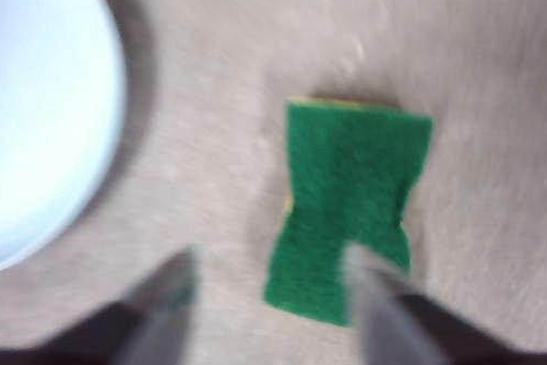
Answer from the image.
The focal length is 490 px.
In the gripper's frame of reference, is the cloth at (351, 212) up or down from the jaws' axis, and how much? The gripper should go 0.03 metres down.
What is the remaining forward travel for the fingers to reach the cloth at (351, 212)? About 0.09 metres, forward only.
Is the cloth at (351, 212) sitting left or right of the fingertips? Right!
